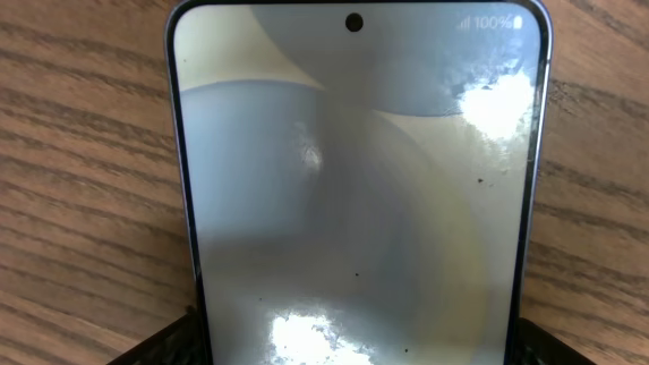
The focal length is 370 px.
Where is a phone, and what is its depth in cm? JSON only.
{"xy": [357, 107], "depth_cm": 7.5}
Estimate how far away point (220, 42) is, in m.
0.074
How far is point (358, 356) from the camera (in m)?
0.088
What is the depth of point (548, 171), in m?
0.086
